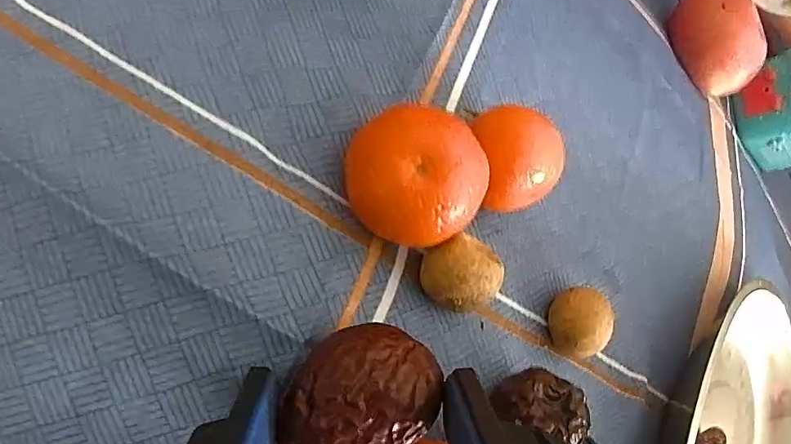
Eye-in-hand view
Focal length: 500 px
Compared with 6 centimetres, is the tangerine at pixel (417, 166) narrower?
Yes.
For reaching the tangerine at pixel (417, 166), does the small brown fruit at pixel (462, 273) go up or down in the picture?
up
